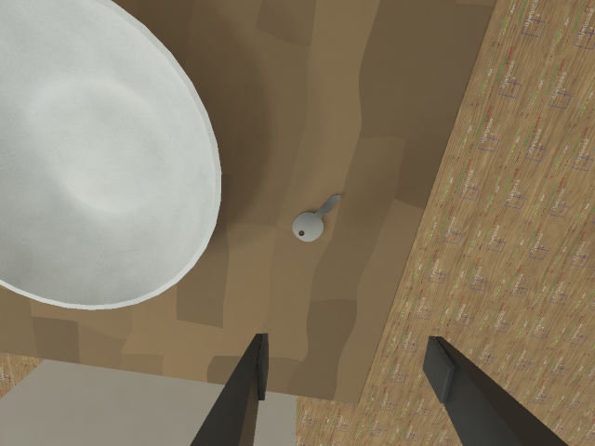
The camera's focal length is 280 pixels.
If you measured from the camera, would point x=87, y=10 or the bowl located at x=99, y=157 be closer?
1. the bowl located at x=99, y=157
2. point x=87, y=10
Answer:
2.
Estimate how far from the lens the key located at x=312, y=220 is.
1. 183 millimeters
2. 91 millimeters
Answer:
1.
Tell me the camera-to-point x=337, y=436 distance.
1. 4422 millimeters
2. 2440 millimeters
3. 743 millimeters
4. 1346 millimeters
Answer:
4.
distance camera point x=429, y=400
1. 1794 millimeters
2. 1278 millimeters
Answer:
2.
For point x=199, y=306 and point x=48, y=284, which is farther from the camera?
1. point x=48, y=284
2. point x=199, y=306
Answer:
2.
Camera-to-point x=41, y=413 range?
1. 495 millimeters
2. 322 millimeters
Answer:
1.
